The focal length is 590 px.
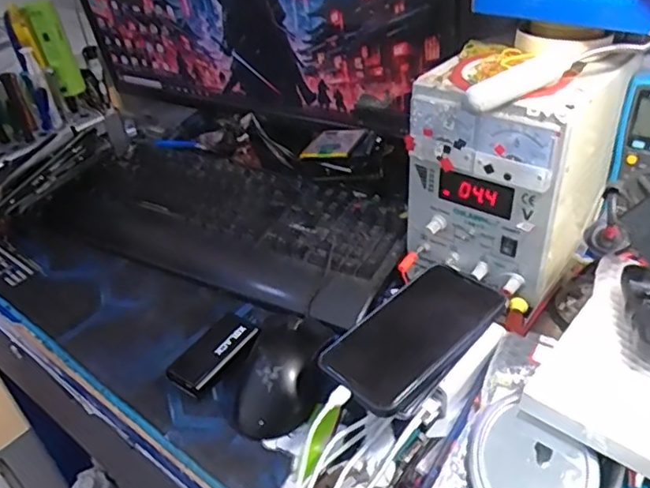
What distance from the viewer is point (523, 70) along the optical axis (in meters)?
0.47

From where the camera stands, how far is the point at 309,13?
67.4 cm

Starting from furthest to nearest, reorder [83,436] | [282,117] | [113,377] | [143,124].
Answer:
1. [83,436]
2. [143,124]
3. [282,117]
4. [113,377]

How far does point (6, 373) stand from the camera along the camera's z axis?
3.335 ft

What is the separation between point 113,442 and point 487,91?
987mm

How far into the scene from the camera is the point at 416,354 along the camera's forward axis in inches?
19.83

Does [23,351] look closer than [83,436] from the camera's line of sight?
Yes

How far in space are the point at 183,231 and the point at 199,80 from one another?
0.26m

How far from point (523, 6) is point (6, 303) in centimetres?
61.6

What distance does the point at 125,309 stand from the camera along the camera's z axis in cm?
64.7

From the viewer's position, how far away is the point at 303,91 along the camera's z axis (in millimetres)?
754

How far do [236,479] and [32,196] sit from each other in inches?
18.13

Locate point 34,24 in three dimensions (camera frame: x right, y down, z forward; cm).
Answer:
(-38.0, -28.7, 77.3)

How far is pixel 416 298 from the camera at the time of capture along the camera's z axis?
0.53 metres

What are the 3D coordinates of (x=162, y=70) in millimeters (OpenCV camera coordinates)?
(-240, -257, 878)

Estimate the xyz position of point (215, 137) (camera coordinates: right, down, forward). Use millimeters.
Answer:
(-151, -148, 820)

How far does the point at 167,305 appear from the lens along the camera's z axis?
644 millimetres

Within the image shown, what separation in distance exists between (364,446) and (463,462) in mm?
85

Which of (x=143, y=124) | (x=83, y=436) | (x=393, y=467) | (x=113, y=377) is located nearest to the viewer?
(x=393, y=467)

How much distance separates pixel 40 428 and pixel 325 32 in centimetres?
92.6

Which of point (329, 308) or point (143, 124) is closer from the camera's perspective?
point (329, 308)

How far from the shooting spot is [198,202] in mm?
724
